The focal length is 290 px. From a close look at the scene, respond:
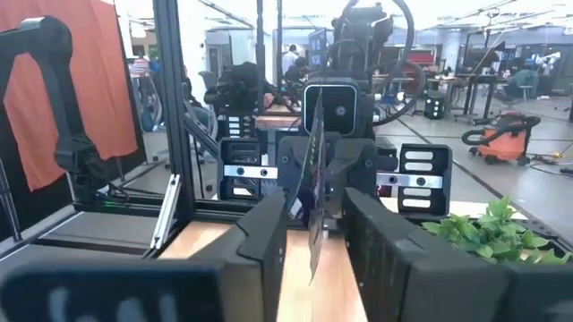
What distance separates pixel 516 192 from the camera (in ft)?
8.830

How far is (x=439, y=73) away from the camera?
192.91 inches

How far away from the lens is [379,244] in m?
0.076

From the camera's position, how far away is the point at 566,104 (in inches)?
175.09

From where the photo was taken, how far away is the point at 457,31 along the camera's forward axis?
467.0 cm

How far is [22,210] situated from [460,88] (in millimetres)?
5721

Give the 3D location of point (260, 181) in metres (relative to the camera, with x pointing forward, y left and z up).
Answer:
(0.255, 0.021, -0.019)

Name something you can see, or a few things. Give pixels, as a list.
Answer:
- thin dark tea sachet (313, 191)

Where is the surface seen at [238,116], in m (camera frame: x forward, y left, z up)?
(2.072, 0.335, 0.309)

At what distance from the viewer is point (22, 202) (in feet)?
6.059

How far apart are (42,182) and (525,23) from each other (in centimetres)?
628.9

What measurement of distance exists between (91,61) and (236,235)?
326.5 centimetres

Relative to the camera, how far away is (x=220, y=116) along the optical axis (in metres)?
2.112

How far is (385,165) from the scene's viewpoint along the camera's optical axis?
0.234 metres

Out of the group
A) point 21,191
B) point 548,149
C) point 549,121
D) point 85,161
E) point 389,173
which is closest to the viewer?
point 389,173

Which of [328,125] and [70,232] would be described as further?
[70,232]

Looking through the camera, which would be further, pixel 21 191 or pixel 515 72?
pixel 515 72

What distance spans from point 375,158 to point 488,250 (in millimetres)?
225
